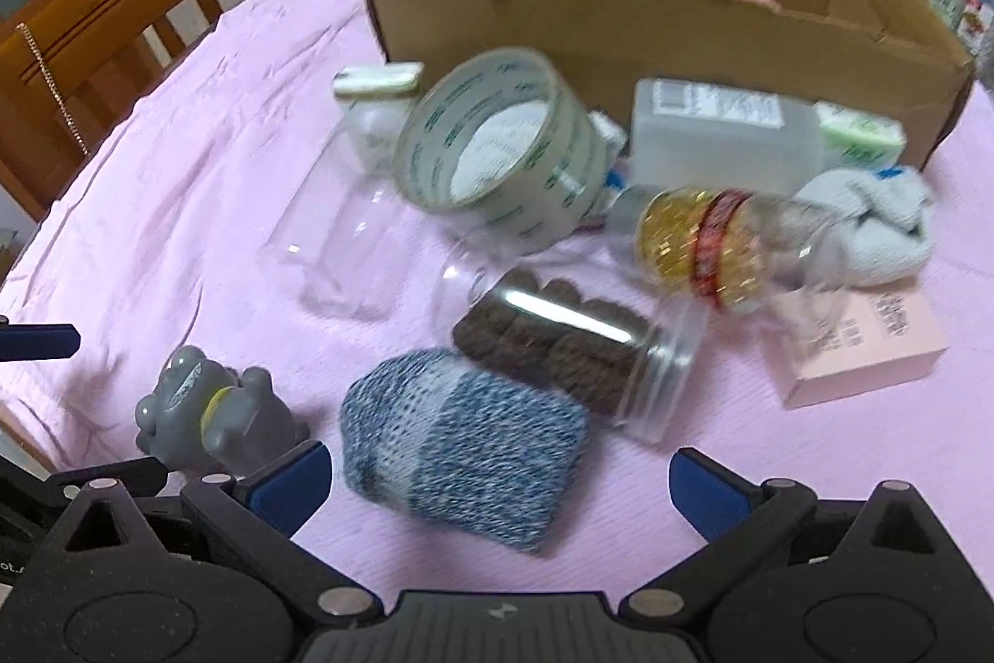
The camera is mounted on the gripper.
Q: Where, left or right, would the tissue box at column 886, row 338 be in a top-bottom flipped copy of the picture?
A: Right
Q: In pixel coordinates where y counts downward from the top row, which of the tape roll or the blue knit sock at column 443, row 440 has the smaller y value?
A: The tape roll
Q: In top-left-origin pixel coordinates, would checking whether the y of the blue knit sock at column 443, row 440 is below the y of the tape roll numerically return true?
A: No
